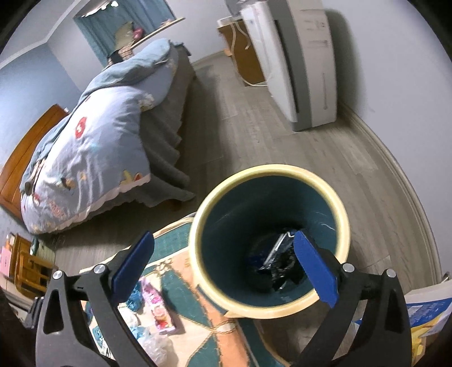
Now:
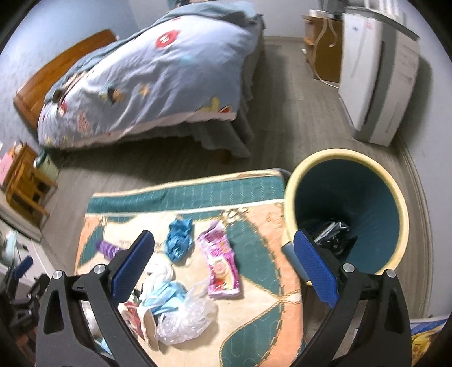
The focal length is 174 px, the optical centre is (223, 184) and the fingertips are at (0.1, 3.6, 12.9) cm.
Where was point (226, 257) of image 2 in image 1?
[161, 303]
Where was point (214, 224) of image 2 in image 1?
[150, 278]
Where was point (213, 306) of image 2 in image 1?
[167, 340]
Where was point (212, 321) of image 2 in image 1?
[169, 351]
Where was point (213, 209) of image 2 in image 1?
[149, 266]
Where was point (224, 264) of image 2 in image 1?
[162, 308]
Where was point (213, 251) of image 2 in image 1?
[152, 300]
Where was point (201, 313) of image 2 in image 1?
[155, 347]
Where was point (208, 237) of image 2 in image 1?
[146, 290]
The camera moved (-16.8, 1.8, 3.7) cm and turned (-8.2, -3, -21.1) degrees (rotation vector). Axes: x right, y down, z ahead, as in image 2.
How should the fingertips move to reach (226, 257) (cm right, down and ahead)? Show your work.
Same point in image 1: (161, 303)
Lens distortion: too large to triangulate
Depth by eye ≈ 24.3 cm
Right of the camera ≈ 0.4 cm
Down from the camera ≈ 10.9 cm
Offset = (right, down, depth) - fingertips = (0.4, 10.9, 24.3) - (0.1, 3.6, 12.9) = (0.3, 7.3, 11.4) cm
Would closing now pinch that exact spot? no
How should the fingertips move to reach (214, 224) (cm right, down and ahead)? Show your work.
Same point in image 1: (150, 278)
Lens distortion: too large to triangulate
Depth by eye ≈ 25.4 cm
Right of the camera = (x - centre x) * depth / focal length = (214 - 223) * 25.4 / 174 = -1.3 cm
Down from the camera = (y - centre y) * depth / focal length = (224 - 184) * 25.4 / 174 = 5.8 cm
Offset = (right, down, depth) - fingertips = (-1.3, 5.8, 25.4) - (0.1, 3.6, 12.9) = (-1.4, 2.2, 12.5) cm
Would closing now pinch that exact spot? no
